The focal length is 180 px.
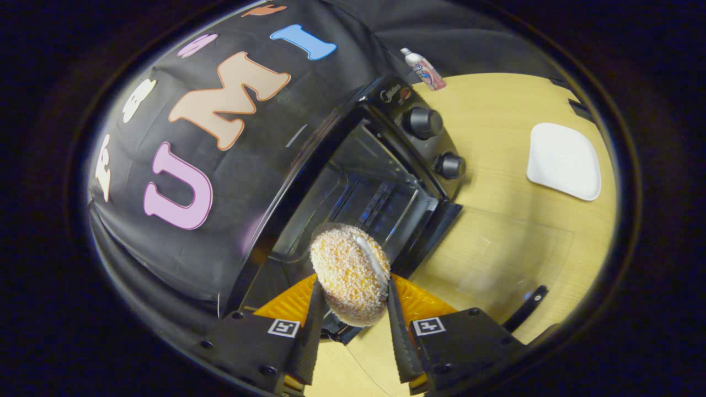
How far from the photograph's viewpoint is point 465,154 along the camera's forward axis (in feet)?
0.847

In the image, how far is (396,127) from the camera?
136mm

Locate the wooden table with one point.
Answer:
(508, 111)

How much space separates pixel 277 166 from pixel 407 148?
0.501m

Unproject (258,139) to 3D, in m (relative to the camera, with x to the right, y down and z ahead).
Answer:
(-0.310, -0.241, 0.475)

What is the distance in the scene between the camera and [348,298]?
10.6 cm

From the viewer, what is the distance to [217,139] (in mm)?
399

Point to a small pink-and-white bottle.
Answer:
(424, 69)

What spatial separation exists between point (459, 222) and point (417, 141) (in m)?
0.138

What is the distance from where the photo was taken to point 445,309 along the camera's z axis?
7.4 cm

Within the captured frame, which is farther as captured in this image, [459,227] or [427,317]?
[459,227]

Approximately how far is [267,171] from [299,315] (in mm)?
558

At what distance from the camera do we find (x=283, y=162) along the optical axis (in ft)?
1.794

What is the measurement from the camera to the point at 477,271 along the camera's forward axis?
0.532 ft

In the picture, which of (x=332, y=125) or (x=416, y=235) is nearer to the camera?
(x=332, y=125)

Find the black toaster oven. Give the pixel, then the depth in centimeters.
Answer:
(386, 100), 12.2 centimeters

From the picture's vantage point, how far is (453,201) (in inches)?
9.31

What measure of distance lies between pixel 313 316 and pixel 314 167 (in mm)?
103

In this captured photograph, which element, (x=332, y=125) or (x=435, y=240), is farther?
(x=435, y=240)

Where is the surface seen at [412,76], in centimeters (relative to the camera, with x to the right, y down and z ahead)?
(28.2, -74.9, 65.4)

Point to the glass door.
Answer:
(496, 258)

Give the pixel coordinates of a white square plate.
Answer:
(563, 161)
